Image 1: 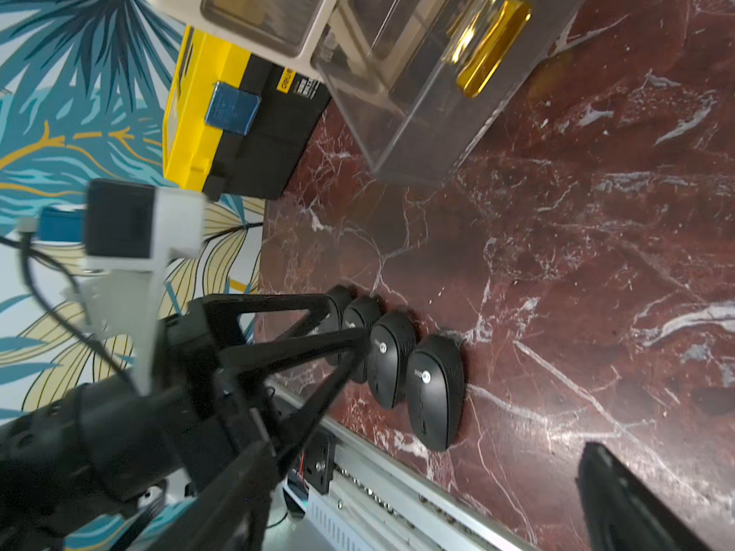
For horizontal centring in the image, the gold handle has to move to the left.
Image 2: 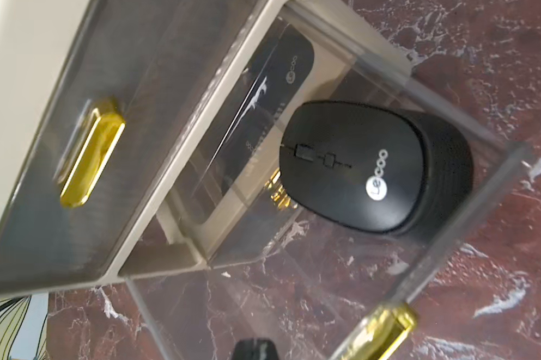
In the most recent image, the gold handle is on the left.
